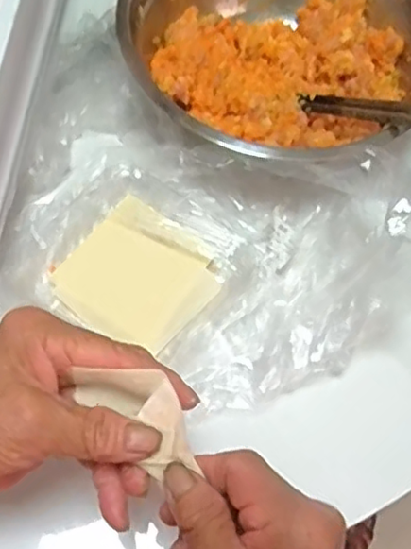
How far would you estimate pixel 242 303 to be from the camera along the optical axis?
16.14 inches

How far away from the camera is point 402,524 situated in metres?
1.075

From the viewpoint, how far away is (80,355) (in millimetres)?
262

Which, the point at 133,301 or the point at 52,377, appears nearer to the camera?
the point at 52,377

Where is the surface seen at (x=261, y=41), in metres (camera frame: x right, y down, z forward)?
(0.044, -0.187, 0.515)

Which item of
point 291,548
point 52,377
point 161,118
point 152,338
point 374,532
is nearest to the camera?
point 291,548

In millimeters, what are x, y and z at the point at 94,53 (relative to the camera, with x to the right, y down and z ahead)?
(-85, -168, 481)

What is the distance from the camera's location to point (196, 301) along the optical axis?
0.416 meters

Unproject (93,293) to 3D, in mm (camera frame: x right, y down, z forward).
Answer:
(-76, 13, 416)

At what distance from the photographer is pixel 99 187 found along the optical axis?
44.7 cm

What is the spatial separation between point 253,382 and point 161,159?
0.171 meters

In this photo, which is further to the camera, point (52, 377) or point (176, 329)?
point (176, 329)

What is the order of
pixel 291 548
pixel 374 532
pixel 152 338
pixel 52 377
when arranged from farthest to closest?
pixel 374 532 > pixel 152 338 > pixel 52 377 > pixel 291 548

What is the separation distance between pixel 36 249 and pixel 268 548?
26.8cm

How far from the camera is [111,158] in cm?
44.8

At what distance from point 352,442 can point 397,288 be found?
0.106 metres

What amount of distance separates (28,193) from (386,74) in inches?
11.35

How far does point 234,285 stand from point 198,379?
6.9 centimetres

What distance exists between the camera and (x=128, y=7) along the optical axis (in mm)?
454

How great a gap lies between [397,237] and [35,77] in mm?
264

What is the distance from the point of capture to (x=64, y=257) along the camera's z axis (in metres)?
0.428

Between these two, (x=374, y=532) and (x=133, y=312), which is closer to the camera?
(x=133, y=312)

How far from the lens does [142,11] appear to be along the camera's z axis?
0.476 metres
